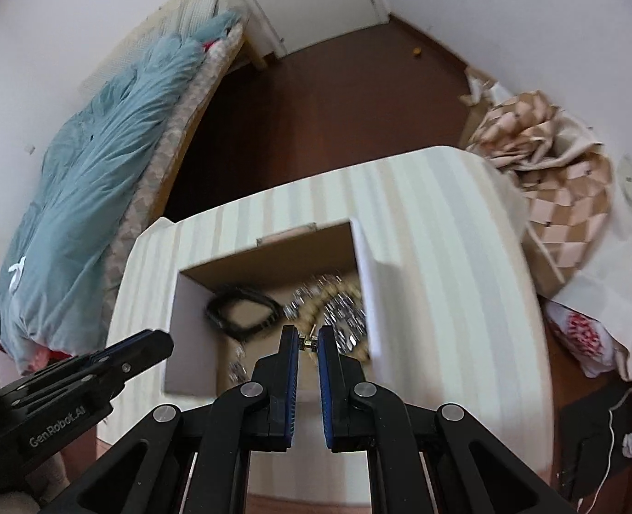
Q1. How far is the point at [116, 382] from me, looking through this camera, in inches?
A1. 4.0 in

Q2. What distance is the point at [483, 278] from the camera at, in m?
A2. 0.211 m

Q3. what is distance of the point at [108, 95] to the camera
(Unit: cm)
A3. 120.9 cm

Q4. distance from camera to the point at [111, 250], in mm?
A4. 483 mm

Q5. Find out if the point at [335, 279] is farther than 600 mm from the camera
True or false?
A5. False

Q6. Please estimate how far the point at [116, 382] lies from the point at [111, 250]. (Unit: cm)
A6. 51.0 cm

